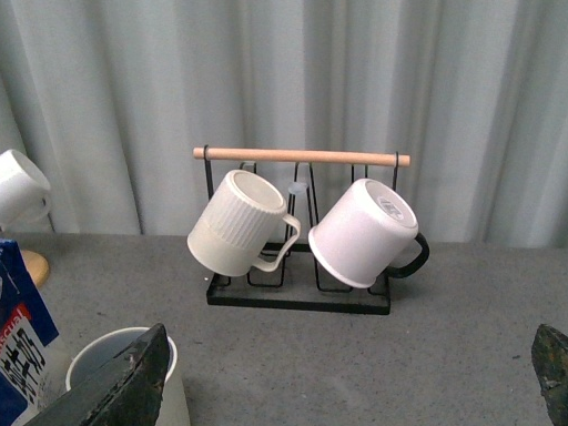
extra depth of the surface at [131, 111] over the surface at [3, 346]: 14.4 in
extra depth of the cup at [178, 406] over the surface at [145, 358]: 10.6 in
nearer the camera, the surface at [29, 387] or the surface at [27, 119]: the surface at [29, 387]
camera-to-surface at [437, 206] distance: 26.6 in
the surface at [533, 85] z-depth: 23.5 in
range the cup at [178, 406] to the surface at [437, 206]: 19.2 in
